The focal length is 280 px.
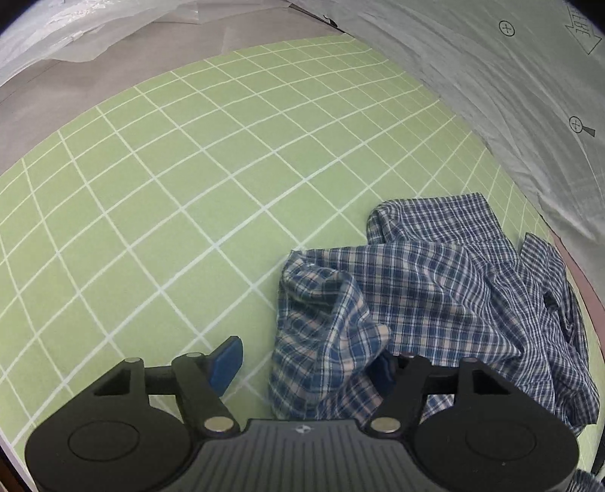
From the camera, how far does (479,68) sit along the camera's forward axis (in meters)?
0.312

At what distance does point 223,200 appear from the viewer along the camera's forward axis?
0.197m

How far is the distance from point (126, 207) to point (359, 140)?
0.753 feet

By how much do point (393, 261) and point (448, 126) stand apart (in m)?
0.339

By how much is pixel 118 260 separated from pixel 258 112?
0.186 m

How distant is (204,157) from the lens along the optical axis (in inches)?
8.09

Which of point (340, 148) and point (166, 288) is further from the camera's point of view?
point (340, 148)

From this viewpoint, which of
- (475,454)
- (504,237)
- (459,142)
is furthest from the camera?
(459,142)

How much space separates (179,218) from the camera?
18.1cm

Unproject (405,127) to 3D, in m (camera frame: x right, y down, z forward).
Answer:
(0.135, -0.178, 0.309)

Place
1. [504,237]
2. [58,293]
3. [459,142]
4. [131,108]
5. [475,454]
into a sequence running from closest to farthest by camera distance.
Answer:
[475,454] → [58,293] → [131,108] → [504,237] → [459,142]

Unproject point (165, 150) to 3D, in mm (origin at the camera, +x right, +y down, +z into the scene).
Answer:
(-110, -95, 196)

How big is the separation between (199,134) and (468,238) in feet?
0.919

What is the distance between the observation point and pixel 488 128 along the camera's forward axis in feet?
1.197

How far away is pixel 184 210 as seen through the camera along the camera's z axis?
185 millimetres

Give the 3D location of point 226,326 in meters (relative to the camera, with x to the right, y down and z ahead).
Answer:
(-0.045, 0.036, 0.164)

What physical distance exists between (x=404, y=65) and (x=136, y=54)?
445 millimetres

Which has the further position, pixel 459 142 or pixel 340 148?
pixel 459 142

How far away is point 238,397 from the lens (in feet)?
0.492

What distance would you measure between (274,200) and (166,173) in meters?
0.088

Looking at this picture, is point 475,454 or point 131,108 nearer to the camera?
point 475,454

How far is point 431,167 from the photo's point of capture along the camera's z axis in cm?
29.4

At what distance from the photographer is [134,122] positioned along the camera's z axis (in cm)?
19.8
